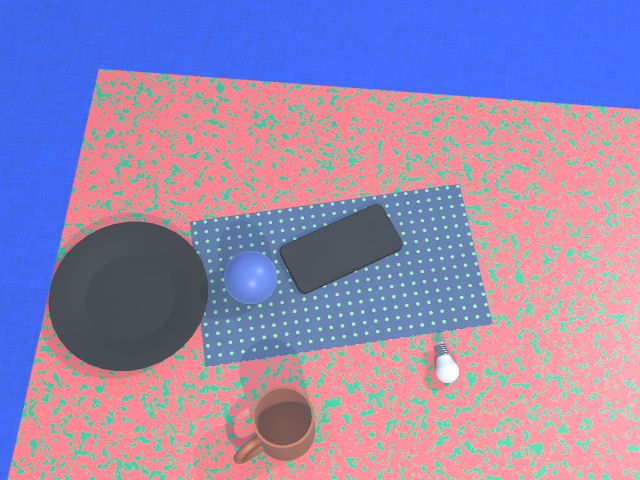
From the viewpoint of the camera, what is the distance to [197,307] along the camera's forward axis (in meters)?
1.182

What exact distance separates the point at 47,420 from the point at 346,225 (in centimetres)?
44.7

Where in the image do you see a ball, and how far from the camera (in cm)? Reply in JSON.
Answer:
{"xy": [250, 277], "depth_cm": 114.3}

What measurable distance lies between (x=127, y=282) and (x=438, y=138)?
46.4cm

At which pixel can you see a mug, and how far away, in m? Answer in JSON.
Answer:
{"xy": [280, 426], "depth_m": 1.131}

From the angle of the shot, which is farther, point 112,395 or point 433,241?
point 433,241

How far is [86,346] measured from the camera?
3.818ft

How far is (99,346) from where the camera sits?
1.165m

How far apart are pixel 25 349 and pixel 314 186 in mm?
937

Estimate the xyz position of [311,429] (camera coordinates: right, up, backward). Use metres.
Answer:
(-0.010, -0.214, -1.055)

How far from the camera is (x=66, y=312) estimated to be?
3.879ft

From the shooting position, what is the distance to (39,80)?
2.184m

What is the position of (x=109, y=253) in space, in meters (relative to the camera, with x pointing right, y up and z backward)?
(-0.274, -0.018, -1.219)

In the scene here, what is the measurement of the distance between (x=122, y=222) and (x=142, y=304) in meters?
0.115

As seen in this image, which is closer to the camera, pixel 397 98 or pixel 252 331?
pixel 252 331

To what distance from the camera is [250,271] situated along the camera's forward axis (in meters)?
1.144

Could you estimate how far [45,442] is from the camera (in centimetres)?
112.9

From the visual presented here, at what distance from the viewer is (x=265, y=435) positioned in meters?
1.126

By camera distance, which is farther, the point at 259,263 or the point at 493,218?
the point at 493,218
